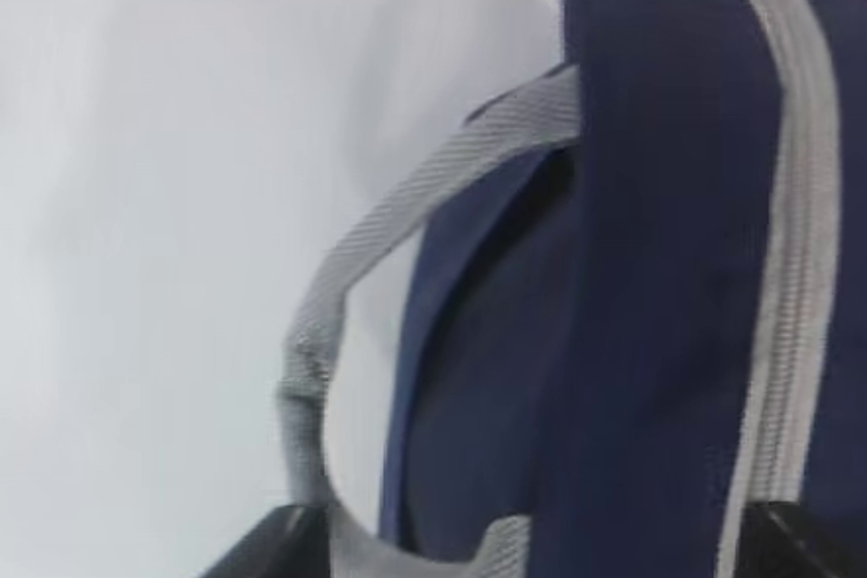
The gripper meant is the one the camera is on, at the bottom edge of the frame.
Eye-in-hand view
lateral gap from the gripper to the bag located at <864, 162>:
7.3 cm to the right
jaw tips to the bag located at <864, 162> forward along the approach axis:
11.1 cm
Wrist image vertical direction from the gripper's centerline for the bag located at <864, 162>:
up
